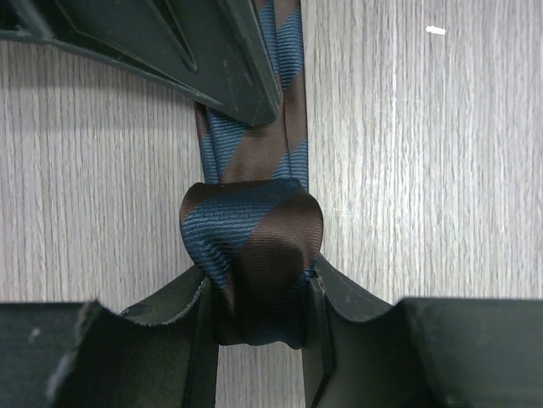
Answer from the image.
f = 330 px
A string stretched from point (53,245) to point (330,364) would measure 144 millimetres.
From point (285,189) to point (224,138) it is 47 millimetres.
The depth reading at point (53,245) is 158 millimetres.
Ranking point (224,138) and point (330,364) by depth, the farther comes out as point (224,138).
